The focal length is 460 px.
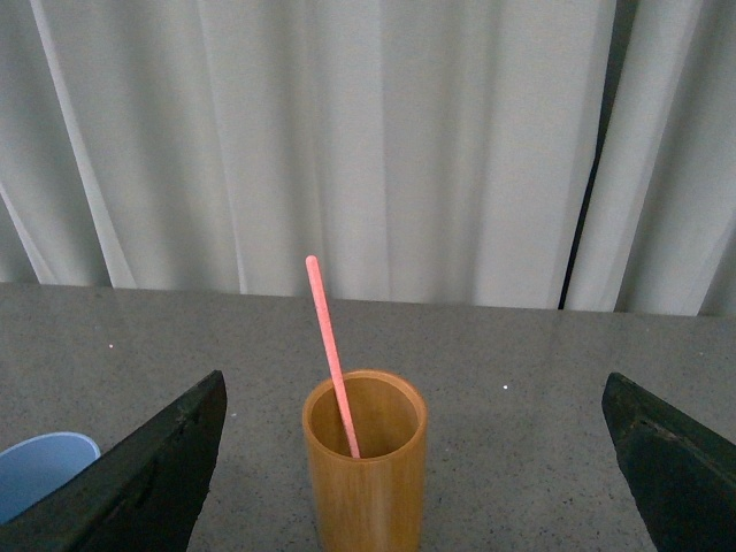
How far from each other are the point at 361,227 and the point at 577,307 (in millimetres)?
314

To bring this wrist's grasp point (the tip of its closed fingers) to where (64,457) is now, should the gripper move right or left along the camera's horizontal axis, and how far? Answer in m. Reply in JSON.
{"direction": "left", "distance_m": 0.211}

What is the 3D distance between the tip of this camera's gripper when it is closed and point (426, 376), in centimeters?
41.6

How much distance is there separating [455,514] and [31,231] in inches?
25.85

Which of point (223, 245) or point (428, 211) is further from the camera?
point (223, 245)

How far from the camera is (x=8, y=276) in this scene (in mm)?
698

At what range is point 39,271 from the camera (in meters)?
0.679

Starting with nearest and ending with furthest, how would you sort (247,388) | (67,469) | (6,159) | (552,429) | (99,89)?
(67,469) → (552,429) → (247,388) → (99,89) → (6,159)

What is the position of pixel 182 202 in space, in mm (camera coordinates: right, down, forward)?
(-260, -110, 635)

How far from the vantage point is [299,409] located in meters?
0.463

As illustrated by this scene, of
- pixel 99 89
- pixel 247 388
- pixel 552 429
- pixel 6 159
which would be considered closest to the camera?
pixel 552 429

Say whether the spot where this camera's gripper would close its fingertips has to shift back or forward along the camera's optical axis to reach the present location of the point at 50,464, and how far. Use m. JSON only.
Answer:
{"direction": "forward", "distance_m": 0.202}

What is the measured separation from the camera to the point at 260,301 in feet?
2.099

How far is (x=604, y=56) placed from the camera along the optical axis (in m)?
0.474

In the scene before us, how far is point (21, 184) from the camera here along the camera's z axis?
59.5 cm

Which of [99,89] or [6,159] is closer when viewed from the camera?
[99,89]

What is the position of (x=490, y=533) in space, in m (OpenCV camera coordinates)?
(0.093, 0.193, 0.348)

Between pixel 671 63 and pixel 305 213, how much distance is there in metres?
0.441

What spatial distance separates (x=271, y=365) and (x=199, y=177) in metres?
0.282

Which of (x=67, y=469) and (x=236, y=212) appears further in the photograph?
(x=236, y=212)

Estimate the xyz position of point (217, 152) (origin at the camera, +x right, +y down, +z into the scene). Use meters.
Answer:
(-0.187, -0.160, 0.564)

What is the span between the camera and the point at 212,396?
0.092 m

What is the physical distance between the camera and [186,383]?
499 millimetres

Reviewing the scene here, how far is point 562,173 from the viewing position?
1.720 ft

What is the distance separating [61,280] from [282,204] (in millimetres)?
378

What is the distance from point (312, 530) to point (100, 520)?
0.331 m

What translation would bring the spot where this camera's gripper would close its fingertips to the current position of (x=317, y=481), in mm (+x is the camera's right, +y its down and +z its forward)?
(-39, 101, 182)
